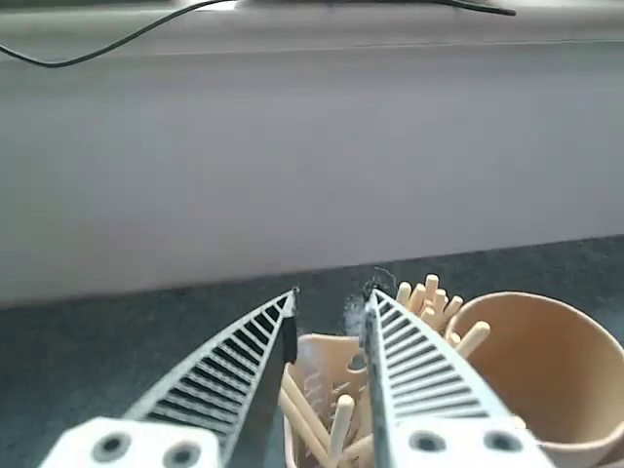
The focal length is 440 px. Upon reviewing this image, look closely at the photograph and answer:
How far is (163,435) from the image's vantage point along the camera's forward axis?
7.4 centimetres

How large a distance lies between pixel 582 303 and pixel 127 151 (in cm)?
45.6

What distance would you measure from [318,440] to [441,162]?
0.294 meters

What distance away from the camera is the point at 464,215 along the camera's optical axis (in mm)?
466

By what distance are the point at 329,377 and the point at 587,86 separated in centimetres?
34.1

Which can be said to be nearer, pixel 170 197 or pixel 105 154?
pixel 105 154

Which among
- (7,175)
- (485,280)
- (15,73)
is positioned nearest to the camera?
(15,73)

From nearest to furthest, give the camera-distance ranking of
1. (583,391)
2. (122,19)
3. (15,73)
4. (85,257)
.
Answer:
(583,391)
(122,19)
(15,73)
(85,257)

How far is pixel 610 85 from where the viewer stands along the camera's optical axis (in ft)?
1.268

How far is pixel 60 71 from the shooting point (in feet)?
1.009

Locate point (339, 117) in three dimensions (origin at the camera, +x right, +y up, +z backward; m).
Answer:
(0.022, 0.095, -0.365)

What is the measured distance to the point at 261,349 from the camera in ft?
0.360

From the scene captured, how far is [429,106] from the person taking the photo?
371mm

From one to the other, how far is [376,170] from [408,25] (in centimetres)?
13.3

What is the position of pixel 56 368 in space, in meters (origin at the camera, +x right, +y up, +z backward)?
(-0.225, -0.119, -0.388)

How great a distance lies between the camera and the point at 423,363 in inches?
3.89

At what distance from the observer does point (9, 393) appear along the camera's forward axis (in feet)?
1.207

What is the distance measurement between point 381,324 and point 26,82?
1.047 feet

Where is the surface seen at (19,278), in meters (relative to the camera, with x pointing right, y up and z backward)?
(-0.278, -0.043, -0.419)

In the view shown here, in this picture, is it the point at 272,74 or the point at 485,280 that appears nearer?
the point at 272,74

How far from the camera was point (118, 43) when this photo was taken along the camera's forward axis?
273mm

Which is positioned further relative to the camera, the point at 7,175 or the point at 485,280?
the point at 485,280

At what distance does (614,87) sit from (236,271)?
0.393m
